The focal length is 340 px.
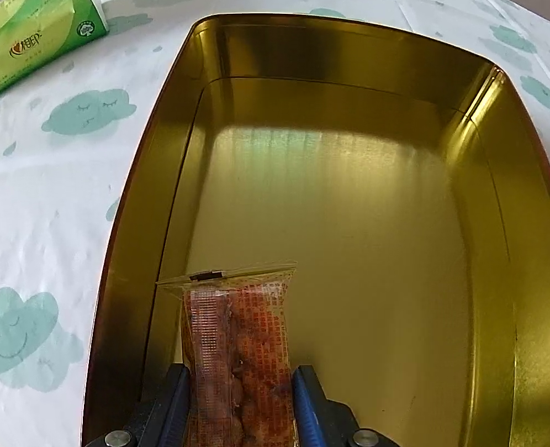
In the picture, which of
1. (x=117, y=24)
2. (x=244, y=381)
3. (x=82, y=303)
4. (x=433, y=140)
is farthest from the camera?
(x=117, y=24)

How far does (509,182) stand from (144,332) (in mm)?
203

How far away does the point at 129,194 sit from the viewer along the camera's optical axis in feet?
0.349

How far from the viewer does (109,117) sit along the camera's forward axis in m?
0.191

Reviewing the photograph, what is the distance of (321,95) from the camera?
0.196m

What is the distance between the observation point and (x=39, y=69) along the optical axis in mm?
228

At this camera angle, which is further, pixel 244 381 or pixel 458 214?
pixel 458 214

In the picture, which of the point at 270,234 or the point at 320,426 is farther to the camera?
the point at 270,234

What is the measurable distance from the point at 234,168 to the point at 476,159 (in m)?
0.147

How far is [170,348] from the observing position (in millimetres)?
132

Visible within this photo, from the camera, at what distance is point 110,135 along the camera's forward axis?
0.184 meters

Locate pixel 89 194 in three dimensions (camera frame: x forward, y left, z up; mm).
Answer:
(166, 100, 20)

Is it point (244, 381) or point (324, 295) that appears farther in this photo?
point (324, 295)

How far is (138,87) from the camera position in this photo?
203 millimetres

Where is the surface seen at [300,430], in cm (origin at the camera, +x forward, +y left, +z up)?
(9.0, -0.9, -6.2)

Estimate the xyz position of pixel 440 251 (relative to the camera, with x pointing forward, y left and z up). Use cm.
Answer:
(15.5, -8.3, -1.1)

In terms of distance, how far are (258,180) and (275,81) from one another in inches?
2.65

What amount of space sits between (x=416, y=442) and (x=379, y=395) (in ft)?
0.095

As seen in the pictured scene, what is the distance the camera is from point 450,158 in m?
0.183

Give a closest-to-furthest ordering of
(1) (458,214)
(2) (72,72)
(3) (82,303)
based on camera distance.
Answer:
(3) (82,303)
(1) (458,214)
(2) (72,72)

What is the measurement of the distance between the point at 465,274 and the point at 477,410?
66 millimetres

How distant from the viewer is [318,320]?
0.139 metres

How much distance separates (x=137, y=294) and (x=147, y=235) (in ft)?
0.075
